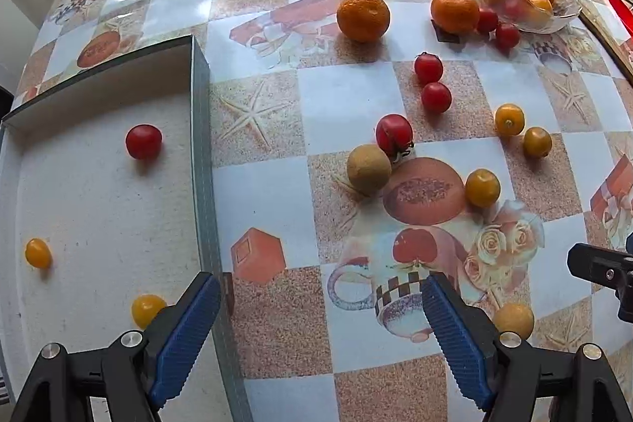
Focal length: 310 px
Prompt: If the tan round fruit at (369, 167) and the red cherry tomato at (142, 140) swapped places, which one would move leftward in the picture, the tan round fruit at (369, 167) or the red cherry tomato at (142, 140)?
[A] the red cherry tomato [B] the tan round fruit
Response: B

Prompt: If the tan round fruit at (369, 167) tows the red cherry tomato at (142, 140) behind it, which way is the pair heading in the image, left or right?
[A] left [B] right
Response: B

Prompt: Looking at this photo's reflection in a mirror, which side of the picture is the tray at (120, 226) on, right or left?
[A] right [B] left
Response: A

Prompt: Poking the tray at (120, 226) so it moves away from the image's vertical centre line: left or right side?
[A] left [B] right
Response: B

